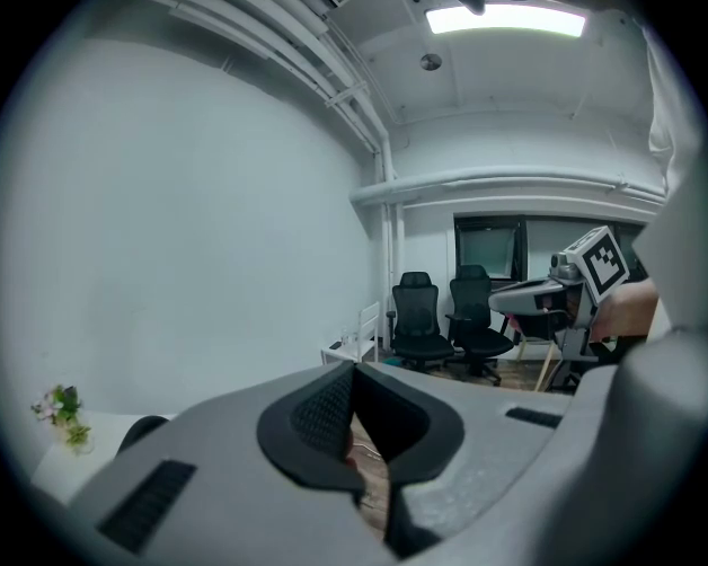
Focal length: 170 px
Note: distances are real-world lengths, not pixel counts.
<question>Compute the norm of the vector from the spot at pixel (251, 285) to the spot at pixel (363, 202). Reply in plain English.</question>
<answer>The distance separating the spot at pixel (251, 285) and the spot at pixel (363, 202) is roughly 1.66 m.</answer>
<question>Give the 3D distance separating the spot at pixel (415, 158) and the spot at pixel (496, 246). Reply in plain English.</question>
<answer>Measured in 3D, the distance from the spot at pixel (415, 158) to the spot at pixel (496, 246) is 1.65 m.</answer>
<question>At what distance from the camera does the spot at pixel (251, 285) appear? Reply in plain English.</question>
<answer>The spot at pixel (251, 285) lies at roughly 0.99 m from the camera.</answer>
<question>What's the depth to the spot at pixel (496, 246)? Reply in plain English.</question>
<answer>Relative to the camera, the spot at pixel (496, 246) sits at a depth of 1.97 m.</answer>
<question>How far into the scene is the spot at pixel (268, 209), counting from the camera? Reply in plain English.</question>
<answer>Looking through the camera, the spot at pixel (268, 209) is about 1.05 m away.</answer>
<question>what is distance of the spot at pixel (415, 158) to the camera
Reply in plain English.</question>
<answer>The spot at pixel (415, 158) appears at a camera distance of 1.82 m.</answer>
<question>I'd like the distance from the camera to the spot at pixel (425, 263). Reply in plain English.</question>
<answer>The range from the camera to the spot at pixel (425, 263) is 2.13 m.</answer>
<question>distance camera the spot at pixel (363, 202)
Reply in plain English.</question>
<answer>In camera coordinates, the spot at pixel (363, 202) has a depth of 2.03 m.</answer>
